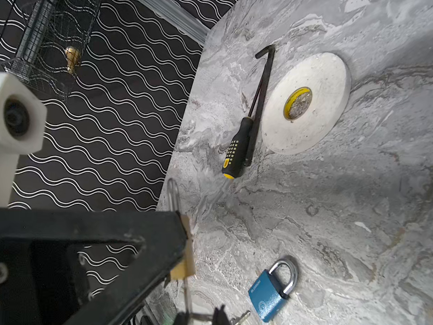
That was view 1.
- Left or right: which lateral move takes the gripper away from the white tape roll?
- left
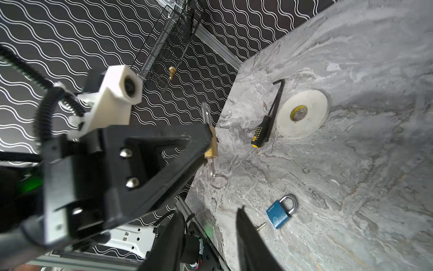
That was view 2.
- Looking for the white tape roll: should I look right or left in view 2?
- right
